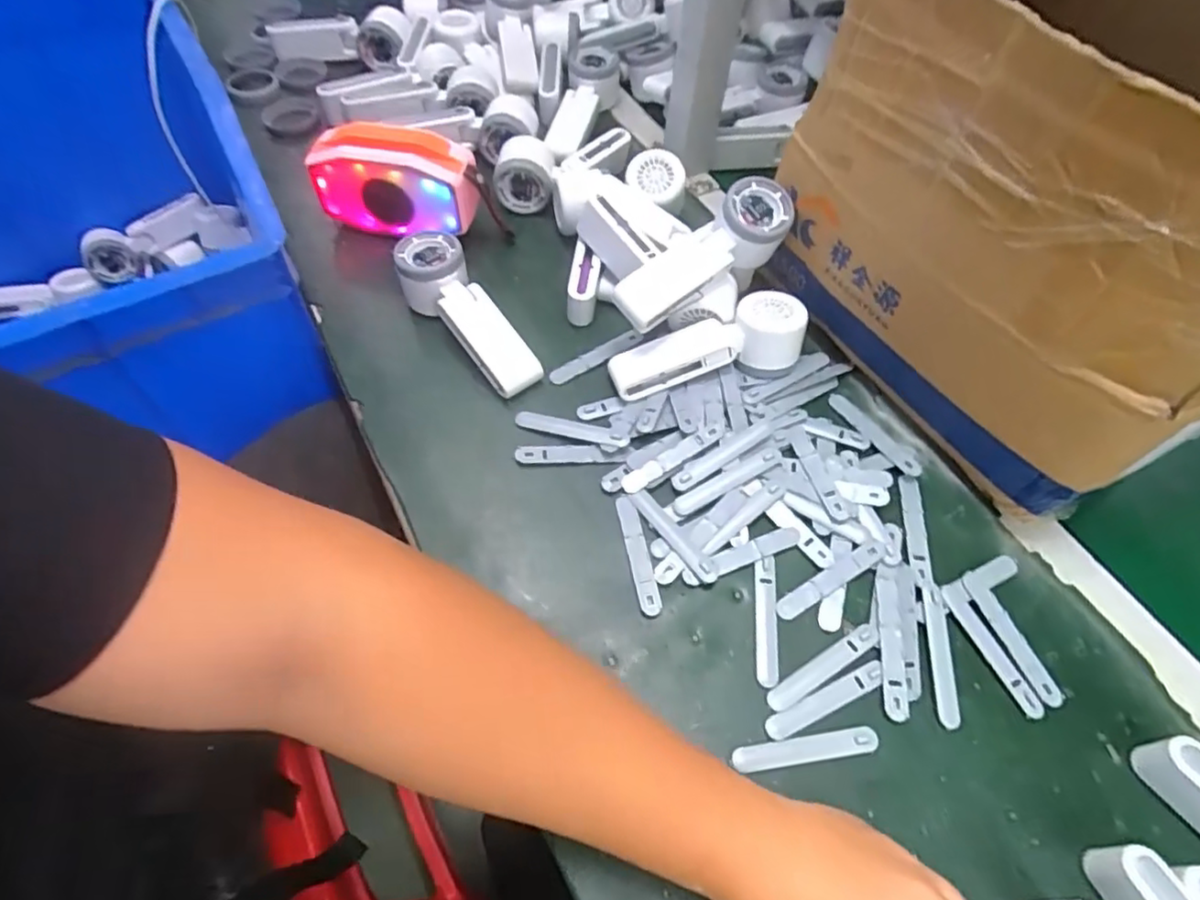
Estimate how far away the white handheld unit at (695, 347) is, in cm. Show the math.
Edge pixels: (608, 363), (806, 324)
Real size ≈ 17.3 cm
Apparent size = √((806 − 608)² + (363 − 324)²) = 202 px
Focal length ≈ 640 px
Depth = focal length × real size ÷ apparent size = 640 × 17.3 ÷ 202 = 54.8 cm
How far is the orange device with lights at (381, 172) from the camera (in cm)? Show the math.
Edge pixels: (306, 169), (480, 194)
Real size ≈ 16.4 cm
Apparent size = √((480 − 306)² + (194 − 169)²) = 176 px
Depth = focal length × real size ÷ apparent size = 640 × 16.4 ÷ 176 = 59.6 cm
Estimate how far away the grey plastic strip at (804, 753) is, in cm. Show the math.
Edge pixels: (731, 762), (878, 738)
Real size ≈ 9.4 cm
Apparent size = √((878 − 731)² + (762 − 738)²) = 149 px
Depth = focal length × real size ÷ apparent size = 640 × 9.4 ÷ 149 = 40.4 cm
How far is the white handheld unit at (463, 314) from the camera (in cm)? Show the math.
Edge pixels: (409, 236), (515, 396)
Real size ≈ 16.6 cm
Apparent size = √((515 − 409)² + (396 − 236)²) = 192 px
Depth = focal length × real size ÷ apparent size = 640 × 16.6 ÷ 192 = 55.3 cm
